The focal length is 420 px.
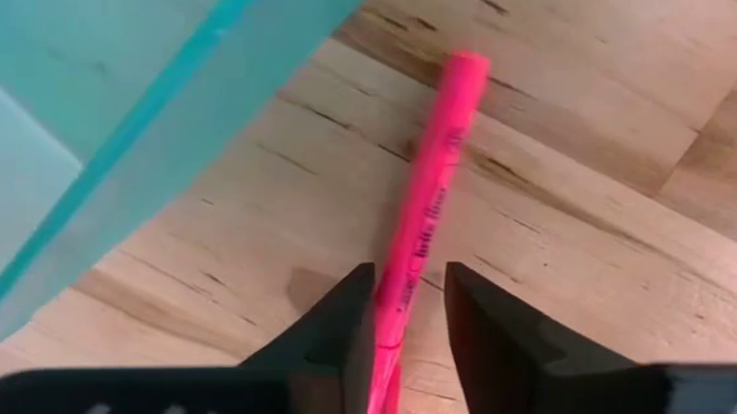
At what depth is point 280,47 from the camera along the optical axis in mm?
100

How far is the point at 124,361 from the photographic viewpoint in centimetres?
13.6

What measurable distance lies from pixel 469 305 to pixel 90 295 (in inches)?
4.55

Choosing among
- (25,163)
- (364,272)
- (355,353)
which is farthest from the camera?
(25,163)

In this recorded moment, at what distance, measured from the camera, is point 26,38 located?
0.350ft

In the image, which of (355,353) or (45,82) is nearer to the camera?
(355,353)

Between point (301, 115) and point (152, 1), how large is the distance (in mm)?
44

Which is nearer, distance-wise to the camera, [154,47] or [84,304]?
[154,47]

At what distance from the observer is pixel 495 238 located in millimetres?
112

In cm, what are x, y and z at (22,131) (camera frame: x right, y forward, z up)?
(-9.4, 11.5, 2.1)

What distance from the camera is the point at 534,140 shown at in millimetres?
104

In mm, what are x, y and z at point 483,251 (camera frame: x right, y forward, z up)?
(31, 114, -12)

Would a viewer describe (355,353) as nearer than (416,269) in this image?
Yes

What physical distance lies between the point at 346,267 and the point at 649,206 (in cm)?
8.1

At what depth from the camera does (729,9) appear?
0.091m

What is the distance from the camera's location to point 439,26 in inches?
3.83

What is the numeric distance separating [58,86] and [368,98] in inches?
3.19

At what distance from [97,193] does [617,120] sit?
0.136 meters

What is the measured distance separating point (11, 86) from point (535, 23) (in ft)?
0.439

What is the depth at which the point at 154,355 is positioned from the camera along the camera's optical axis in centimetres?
13.4

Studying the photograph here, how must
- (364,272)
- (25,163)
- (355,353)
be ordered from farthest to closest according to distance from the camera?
(25,163) > (364,272) > (355,353)

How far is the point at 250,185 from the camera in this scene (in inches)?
4.47

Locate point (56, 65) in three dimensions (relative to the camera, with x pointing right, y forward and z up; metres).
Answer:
(-0.080, 0.108, 0.036)
